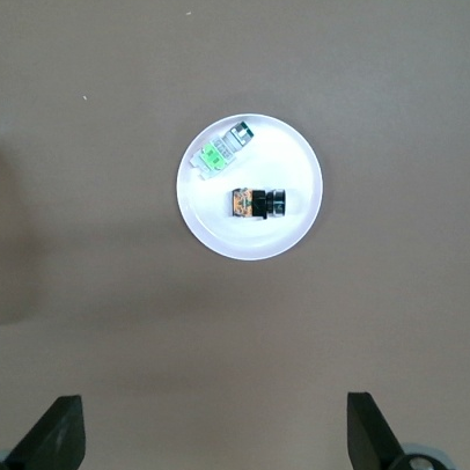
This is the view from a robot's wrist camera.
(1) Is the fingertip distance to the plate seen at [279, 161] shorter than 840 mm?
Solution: Yep.
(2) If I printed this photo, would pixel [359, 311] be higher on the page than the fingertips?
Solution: Yep.
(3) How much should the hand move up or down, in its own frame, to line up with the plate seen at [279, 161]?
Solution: Up by 110 mm.
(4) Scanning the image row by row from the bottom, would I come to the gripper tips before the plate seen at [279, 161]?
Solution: Yep.
